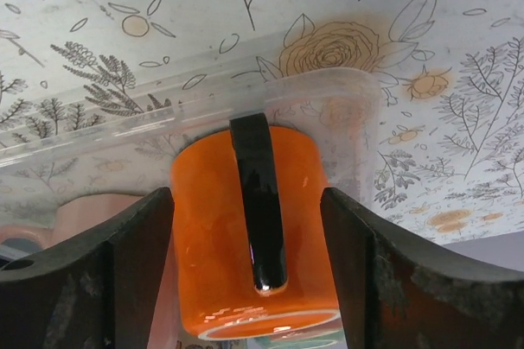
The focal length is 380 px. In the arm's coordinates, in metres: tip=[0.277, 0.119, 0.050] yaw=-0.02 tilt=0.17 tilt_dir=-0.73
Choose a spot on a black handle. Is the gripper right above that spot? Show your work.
Black handle: at (259, 193)
Where the gripper would land: (246, 191)
Offset right in the image ≈ 0.005 m
Offset up in the image ≈ 0.005 m
Image right, in the arm's axes = (cos(yaw), sin(yaw)) = (cos(-0.02), sin(-0.02)) = (1.000, -0.020)
Image up, in the arm's axes = (-sin(yaw), cos(yaw)) = (0.020, 1.000)
Move = offset right * image right + offset up * image up = 0.005 * (1.000, -0.020) + 0.005 * (0.020, 1.000) = (0.005, 0.005) m
Goal = tip + move = (0.277, 0.119) + (0.005, 0.005) = (0.282, 0.124) m
Length of the move = sqrt(0.005^2 + 0.005^2) = 0.007 m
Lined up (within 0.02 m)? 0.007 < 0.02, so yes
